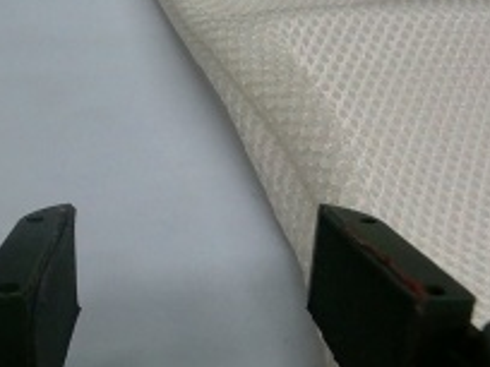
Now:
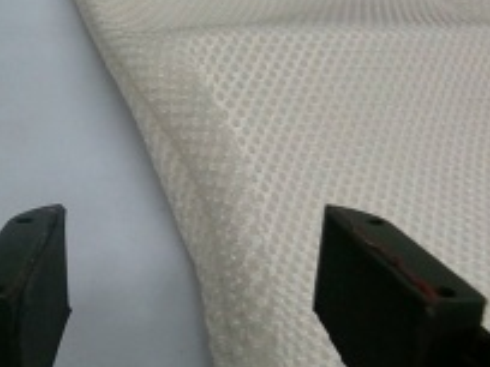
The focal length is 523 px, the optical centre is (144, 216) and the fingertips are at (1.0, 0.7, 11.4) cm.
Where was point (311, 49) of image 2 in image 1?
[408, 29]
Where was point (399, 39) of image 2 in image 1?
out of view
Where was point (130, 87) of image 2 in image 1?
[219, 71]
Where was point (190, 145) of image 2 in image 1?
[288, 126]
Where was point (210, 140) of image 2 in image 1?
[310, 120]
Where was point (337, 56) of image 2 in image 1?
[436, 37]
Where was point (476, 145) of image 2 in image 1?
out of view
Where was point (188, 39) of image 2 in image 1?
[279, 21]
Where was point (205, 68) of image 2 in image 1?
[298, 49]
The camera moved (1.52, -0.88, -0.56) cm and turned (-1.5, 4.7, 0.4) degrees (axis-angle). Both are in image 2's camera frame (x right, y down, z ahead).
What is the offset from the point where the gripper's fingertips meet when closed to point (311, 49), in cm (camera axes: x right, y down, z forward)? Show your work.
Same point in image 1: (408, 29)
Lens distortion: small
With the camera's turn undone = (408, 29) rotated by (1.5, -4.7, -0.4) degrees = (357, 19)
Disparity in x = 357 − 311 = 46 px
Pixels from centre = 357 − 144 = 213 px
Depth = (focal length × move right − pixels from centre × move ahead) / disparity = (523 × 1.52 − 213 × (-0.56)) / 46 = (794.96 − (-119.28)) / 46 = 914.24 / 46 = 19.9 cm
Right of the camera = (x − centre x) × depth / focal length = (311 − 144) × 19.9 / 523 = 6.4 cm
Down from the camera = (y − centre y) × depth / focal length = (49 − 216) × 19.9 / 523 = -6.4 cm
Offset = (right, down, depth) − fingertips = (6.4, -6.4, 19.9) − (1.0, 0.7, 11.4) = (5.4, -7.1, 8.5) cm
Between the fingers? no
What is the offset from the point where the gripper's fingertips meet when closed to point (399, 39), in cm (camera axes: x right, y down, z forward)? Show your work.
Same point in image 1: out of view, so can't triangulate
Depth by eye ≈ 21.8 cm
Right of the camera ≈ 10.8 cm
Down from the camera ≈ -7.4 cm
Offset = (right, down, depth) − fingertips = (10.8, -7.4, 21.8) − (1.0, 0.7, 11.4) = (9.8, -8.1, 10.4) cm
Between the fingers? no
